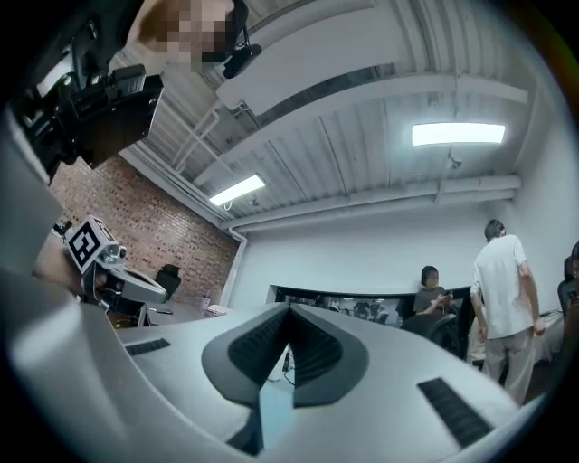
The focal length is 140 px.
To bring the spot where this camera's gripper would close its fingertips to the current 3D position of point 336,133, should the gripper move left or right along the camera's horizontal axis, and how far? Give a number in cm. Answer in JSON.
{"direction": "right", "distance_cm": 54.4}

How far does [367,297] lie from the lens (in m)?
1.599

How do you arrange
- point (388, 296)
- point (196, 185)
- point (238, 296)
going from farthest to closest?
point (238, 296) > point (196, 185) > point (388, 296)

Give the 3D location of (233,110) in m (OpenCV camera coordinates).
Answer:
(-0.652, -1.369, 1.206)

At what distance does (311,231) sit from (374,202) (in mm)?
1199

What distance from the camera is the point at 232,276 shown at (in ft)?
8.501

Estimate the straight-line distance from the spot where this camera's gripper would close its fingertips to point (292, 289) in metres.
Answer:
2.308

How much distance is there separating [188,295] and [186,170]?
2.351 metres

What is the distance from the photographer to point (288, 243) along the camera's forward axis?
2601 mm

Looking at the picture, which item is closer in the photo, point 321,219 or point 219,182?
point 321,219

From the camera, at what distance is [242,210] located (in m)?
3.026

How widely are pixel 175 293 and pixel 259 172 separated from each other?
256.9 centimetres

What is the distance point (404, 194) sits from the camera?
1.278 m

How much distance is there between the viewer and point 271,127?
1.162m

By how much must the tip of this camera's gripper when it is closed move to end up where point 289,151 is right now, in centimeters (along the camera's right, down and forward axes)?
(0.0, -108.3, 154.8)

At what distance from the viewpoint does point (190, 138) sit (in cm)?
129.2

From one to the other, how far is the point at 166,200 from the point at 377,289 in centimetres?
363.6

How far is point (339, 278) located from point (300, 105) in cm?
216.1

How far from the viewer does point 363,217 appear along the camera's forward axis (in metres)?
2.080

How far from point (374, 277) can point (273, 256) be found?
1.775 meters

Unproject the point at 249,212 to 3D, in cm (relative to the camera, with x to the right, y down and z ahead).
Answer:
(-95.3, -40.1, 305.7)

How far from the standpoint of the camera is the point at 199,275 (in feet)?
7.601

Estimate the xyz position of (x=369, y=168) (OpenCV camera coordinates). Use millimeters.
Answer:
(1081, -832, 1622)

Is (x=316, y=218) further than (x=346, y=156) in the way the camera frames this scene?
Yes

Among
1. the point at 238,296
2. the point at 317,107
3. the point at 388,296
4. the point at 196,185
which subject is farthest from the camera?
the point at 238,296

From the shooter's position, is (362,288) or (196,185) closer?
(362,288)

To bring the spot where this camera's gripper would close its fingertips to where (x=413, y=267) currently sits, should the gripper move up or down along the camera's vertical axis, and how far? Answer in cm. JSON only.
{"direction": "down", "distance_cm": 44.3}
